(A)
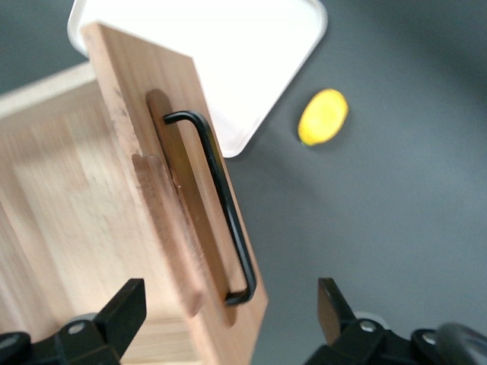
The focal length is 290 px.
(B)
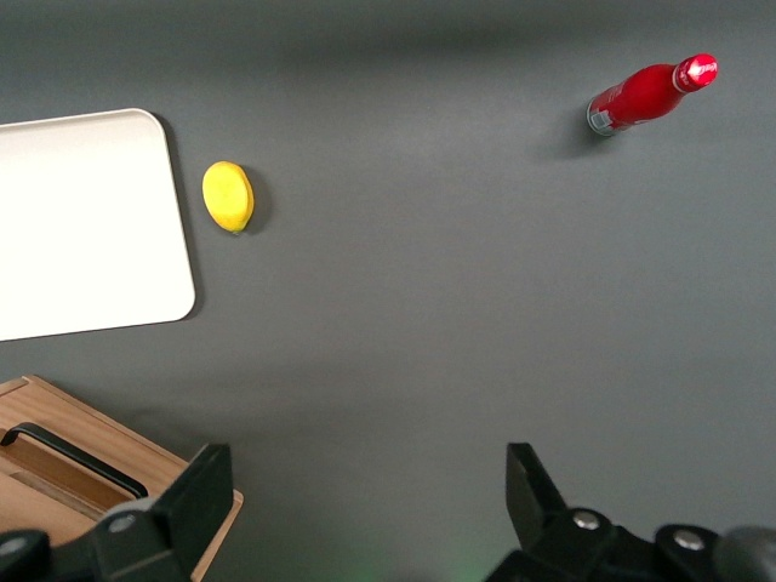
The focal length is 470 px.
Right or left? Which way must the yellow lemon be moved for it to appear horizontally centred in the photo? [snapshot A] left
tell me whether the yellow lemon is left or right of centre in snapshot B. left
